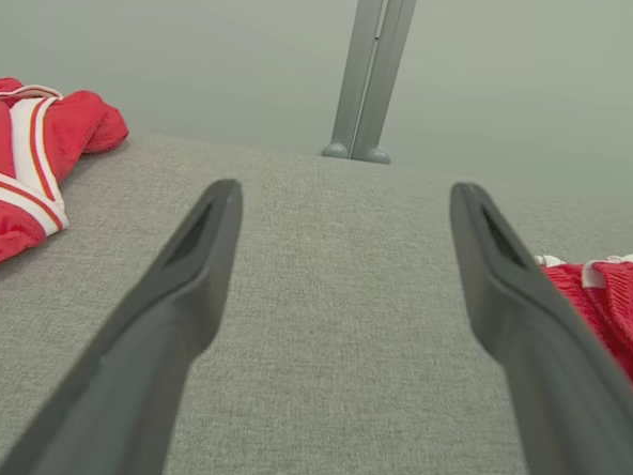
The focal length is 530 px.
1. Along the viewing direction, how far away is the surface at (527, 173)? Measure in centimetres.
The camera is 81.1 centimetres from the surface at (527, 173).
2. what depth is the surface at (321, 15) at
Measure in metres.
Around 0.660 metres.
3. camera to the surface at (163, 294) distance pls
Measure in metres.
It's roughly 0.079 metres from the lens.
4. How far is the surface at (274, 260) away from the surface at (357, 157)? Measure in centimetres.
Around 49.6 centimetres.
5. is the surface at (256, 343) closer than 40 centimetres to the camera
Yep.
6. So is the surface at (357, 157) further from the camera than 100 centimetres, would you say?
Nope.
